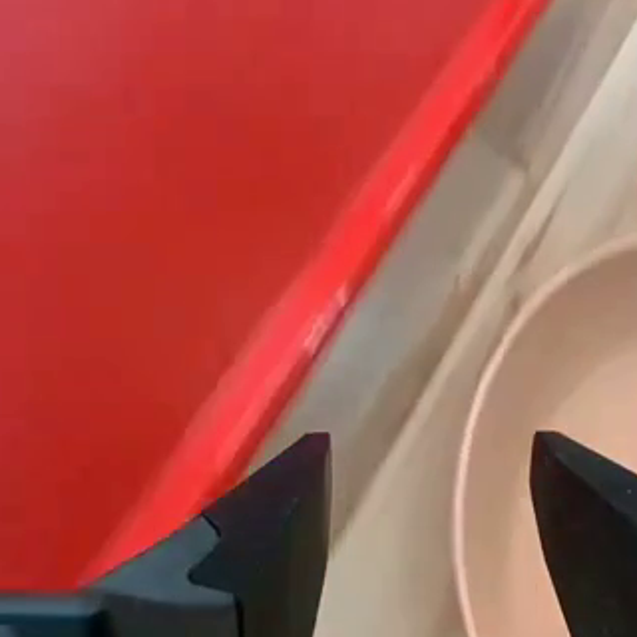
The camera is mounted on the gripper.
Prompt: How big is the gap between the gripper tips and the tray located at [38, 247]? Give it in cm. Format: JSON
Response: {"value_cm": 18.5}

